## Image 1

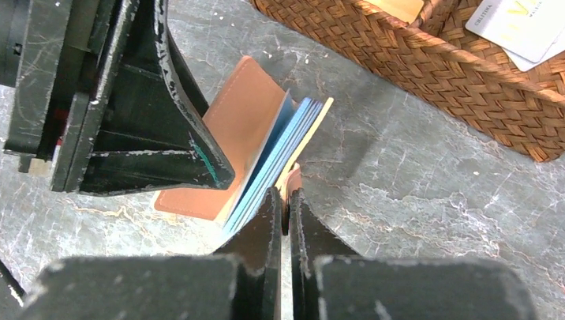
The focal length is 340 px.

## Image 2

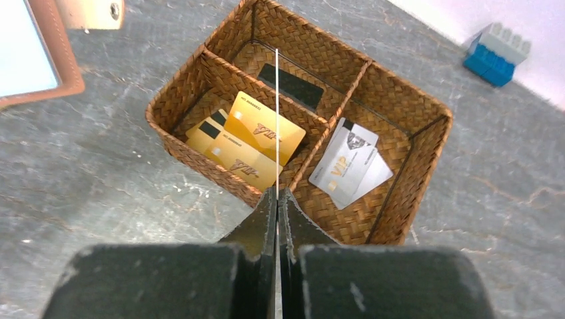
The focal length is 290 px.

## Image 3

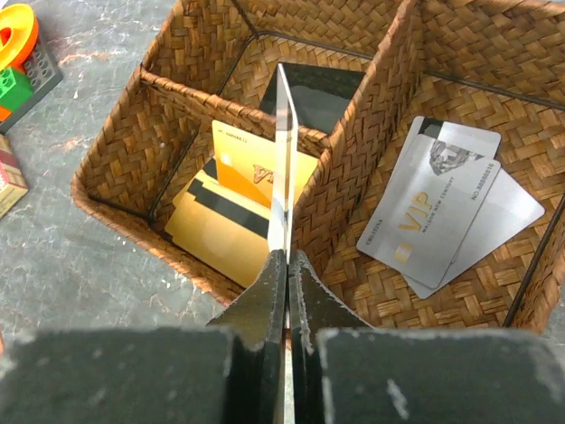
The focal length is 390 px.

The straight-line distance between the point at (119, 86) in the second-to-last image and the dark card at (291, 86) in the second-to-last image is 21 cm.
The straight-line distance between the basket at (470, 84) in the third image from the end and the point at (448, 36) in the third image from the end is 8 cm.
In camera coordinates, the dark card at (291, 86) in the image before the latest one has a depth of 37 cm.
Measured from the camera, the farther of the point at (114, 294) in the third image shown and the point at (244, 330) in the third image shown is the point at (114, 294) in the third image shown.
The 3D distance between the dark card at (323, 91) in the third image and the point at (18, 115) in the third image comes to 34 cm.
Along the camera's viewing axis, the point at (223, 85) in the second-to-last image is 33 cm out.
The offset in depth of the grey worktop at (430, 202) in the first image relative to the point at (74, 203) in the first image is -7 cm.
